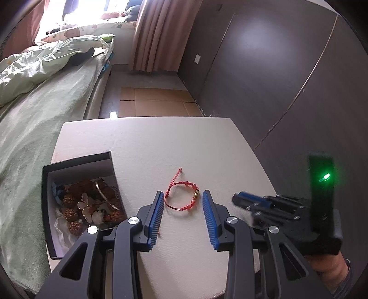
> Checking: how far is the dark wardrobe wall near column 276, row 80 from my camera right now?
51.1 centimetres
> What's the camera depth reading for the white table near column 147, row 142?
26.0 centimetres
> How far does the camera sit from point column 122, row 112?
94.1 centimetres
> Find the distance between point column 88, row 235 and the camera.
5.6 centimetres
